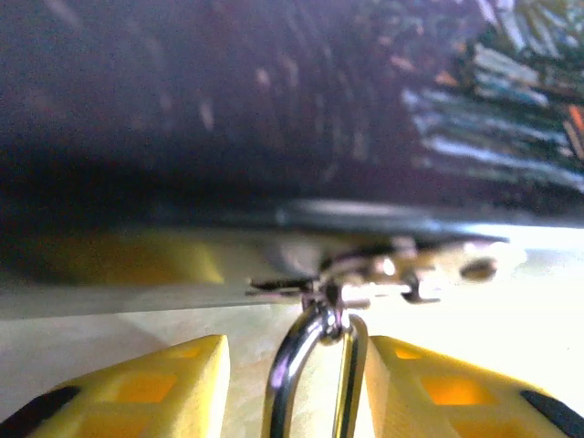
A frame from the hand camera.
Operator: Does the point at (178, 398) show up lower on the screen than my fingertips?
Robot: Yes.
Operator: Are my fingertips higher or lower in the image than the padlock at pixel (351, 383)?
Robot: The fingertips are higher in the image.
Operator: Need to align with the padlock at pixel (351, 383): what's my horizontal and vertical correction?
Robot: Approximately 14 millimetres to the right and 8 millimetres down.
